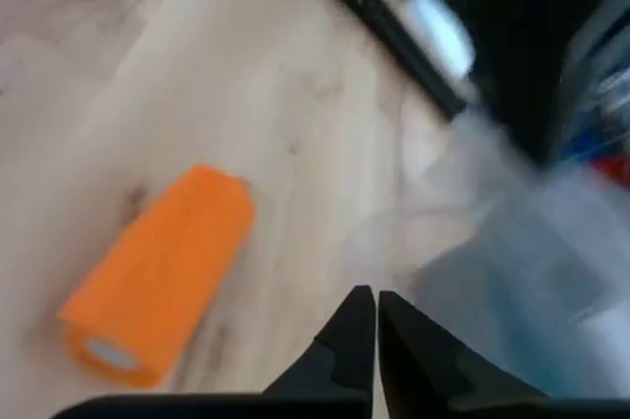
required jaw opening for the orange roll at [132, 313] ... 4.6 cm.
the orange roll at [132, 313] end-to-end length ... 10.7 cm.
